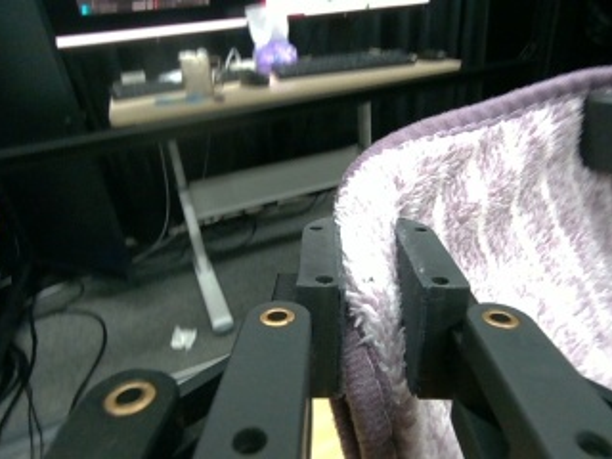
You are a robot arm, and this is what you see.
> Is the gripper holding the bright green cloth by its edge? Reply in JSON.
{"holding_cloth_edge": true, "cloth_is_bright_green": false, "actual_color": "pale purple and white"}
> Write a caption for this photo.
A robotic gripper pinches a fluffy cloth in front of a cluttered desk.
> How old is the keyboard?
Can't tell from the photo.
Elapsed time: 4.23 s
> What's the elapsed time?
The elapsed time is 4.23 s.
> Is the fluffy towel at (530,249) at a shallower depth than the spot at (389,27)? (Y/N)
Y
